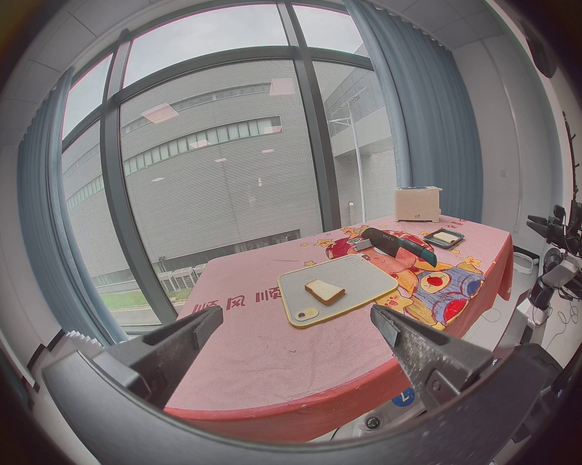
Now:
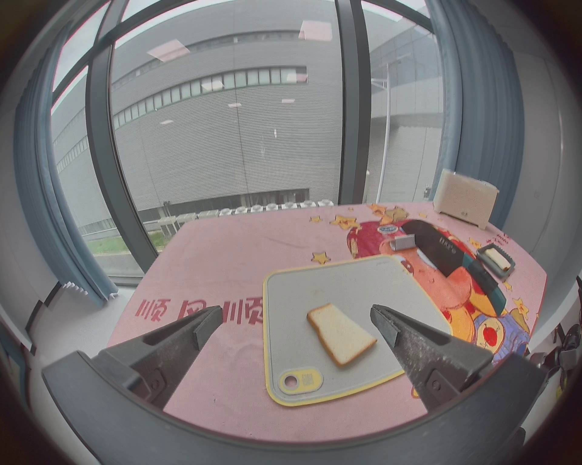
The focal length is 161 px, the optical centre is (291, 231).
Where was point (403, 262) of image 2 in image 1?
[363, 256]
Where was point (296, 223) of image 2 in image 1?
[291, 248]
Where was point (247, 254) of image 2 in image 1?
[262, 269]
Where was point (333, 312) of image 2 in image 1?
[319, 282]
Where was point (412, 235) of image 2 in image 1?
[368, 239]
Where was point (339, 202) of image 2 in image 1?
[323, 232]
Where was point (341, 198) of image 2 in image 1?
[323, 228]
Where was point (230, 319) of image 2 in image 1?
[262, 299]
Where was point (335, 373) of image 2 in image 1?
[324, 307]
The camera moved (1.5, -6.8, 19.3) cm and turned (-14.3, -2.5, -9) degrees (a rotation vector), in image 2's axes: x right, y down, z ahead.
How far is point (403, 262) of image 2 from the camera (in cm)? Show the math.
In image 1: (363, 256)
Lens distortion: too large to triangulate
Depth ≈ 27.8 cm
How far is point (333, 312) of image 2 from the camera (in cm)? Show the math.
In image 1: (319, 282)
Lens distortion: too large to triangulate
Depth ≈ 18.9 cm
